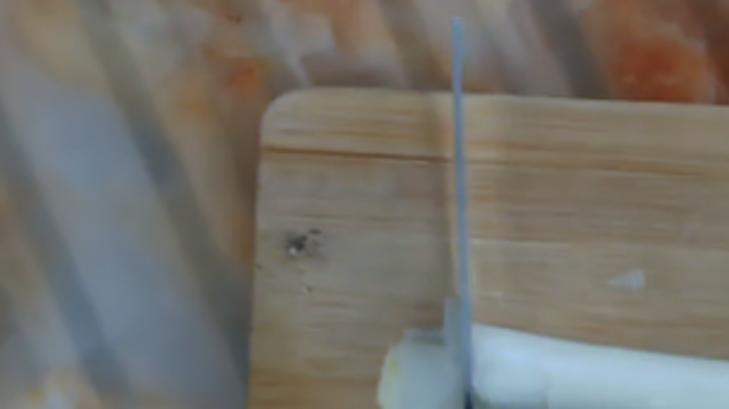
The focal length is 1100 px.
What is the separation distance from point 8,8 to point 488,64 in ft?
0.46

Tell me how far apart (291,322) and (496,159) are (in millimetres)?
71

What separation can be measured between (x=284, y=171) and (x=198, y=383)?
0.07m

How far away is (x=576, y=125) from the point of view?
29.1 centimetres

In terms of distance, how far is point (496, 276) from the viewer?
0.970 feet

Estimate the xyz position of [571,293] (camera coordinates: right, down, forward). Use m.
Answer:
(0.056, 0.024, 0.293)

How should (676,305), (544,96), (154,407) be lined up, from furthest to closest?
(154,407) > (544,96) > (676,305)

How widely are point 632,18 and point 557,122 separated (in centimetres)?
4.1

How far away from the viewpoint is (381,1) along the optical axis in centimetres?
31.5

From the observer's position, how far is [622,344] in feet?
0.95

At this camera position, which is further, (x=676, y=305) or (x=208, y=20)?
(x=208, y=20)

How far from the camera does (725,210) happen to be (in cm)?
28.6

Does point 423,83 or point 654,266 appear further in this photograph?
point 423,83

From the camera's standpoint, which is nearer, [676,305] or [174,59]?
[676,305]

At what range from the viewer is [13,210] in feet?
1.09

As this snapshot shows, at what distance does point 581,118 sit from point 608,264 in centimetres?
4.0

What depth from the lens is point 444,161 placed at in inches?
11.70

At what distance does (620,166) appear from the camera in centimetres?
29.0

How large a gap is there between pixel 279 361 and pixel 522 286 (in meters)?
0.07

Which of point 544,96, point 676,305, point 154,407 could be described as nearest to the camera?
point 676,305

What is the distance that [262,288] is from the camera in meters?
0.31

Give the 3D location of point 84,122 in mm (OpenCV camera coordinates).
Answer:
(-81, -24, 329)

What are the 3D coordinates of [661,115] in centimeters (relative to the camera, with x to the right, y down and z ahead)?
(8.0, -2.4, 28.8)
